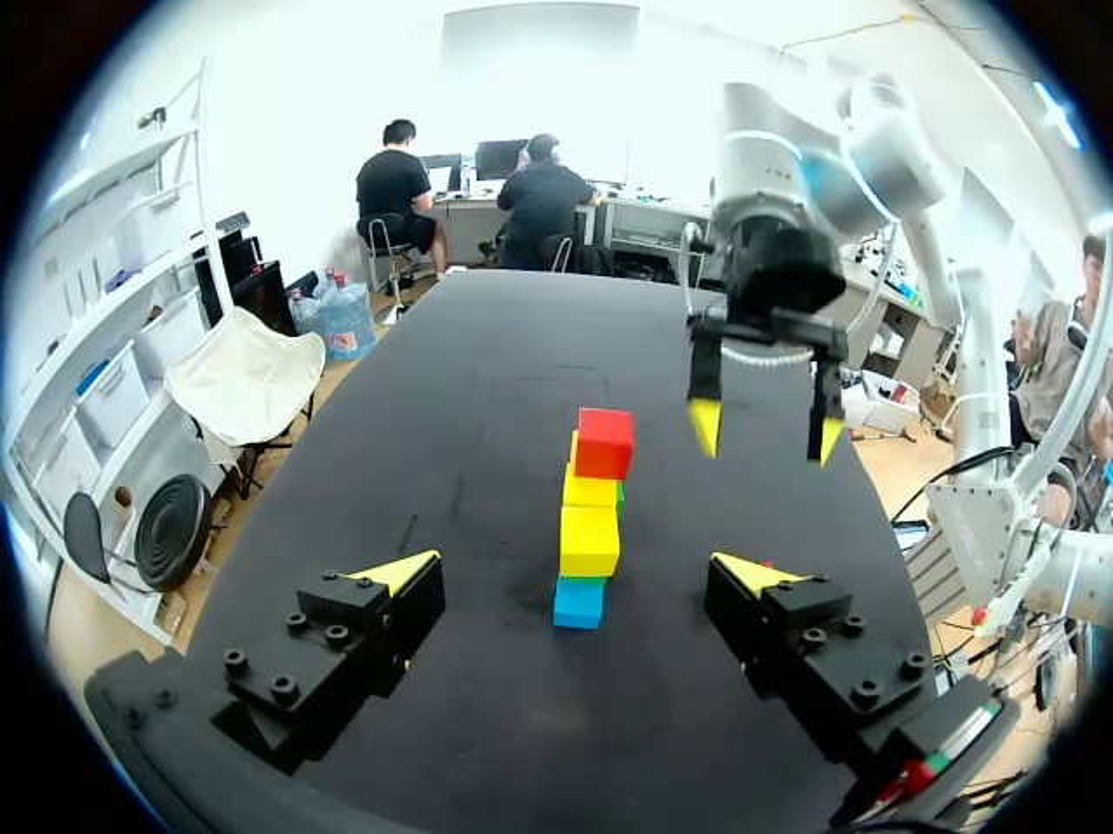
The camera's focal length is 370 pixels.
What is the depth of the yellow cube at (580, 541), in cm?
19.1
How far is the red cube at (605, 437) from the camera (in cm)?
21.3
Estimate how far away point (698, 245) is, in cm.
25.6
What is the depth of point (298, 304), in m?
1.454
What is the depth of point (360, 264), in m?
2.344
